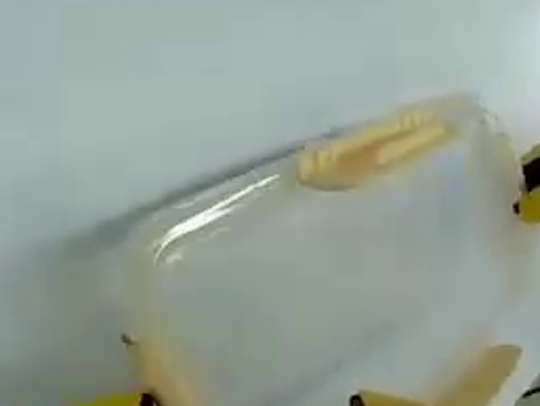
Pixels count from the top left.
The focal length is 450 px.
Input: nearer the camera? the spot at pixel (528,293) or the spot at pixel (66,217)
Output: The spot at pixel (66,217).
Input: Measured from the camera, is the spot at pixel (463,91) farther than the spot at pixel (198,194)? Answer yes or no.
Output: Yes.
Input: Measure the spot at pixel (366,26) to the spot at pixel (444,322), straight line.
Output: ~186 mm.
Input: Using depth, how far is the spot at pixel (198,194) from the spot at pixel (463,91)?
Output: ~209 mm.
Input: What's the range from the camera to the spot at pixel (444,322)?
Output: ~253 mm.
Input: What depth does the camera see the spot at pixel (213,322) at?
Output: ~184 mm.
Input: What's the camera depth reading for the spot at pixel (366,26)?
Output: ~247 mm.
